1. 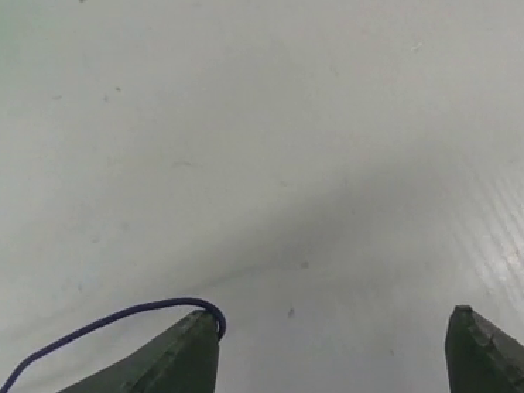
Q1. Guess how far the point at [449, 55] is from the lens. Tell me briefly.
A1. Around 202 mm.

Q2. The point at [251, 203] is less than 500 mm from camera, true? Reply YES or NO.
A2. YES

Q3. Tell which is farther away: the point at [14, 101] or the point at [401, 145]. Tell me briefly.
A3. The point at [14, 101].

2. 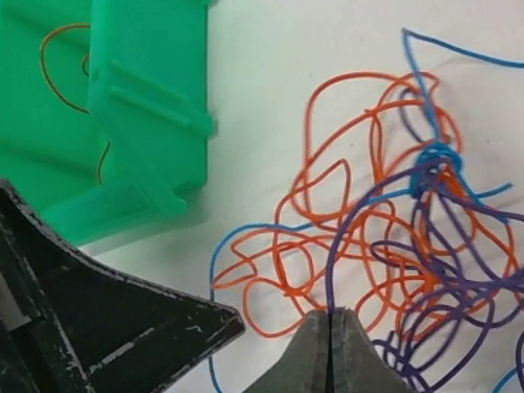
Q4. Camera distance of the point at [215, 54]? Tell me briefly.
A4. The depth is 383 mm.

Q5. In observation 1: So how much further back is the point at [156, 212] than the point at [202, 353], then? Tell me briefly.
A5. Roughly 92 mm.

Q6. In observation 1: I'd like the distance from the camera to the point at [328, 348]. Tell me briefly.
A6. Depth: 199 mm.

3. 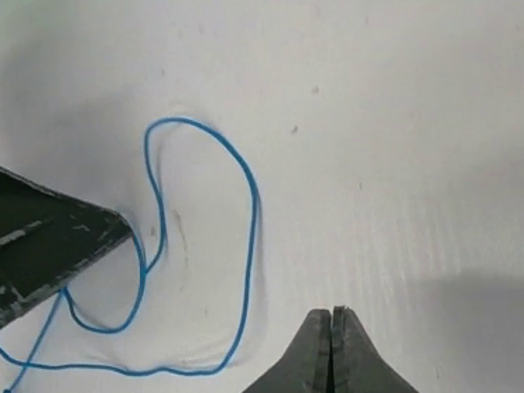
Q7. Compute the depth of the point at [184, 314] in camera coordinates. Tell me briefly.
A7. It's 266 mm away.

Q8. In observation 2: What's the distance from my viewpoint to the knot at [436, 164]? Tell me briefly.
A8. 256 mm.

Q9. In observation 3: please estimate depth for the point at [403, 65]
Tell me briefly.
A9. Roughly 209 mm from the viewpoint.

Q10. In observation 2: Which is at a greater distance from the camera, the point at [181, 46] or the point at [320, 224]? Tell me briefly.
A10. That's the point at [181, 46].

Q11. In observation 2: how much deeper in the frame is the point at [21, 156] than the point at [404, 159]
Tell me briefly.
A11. Something like 114 mm.

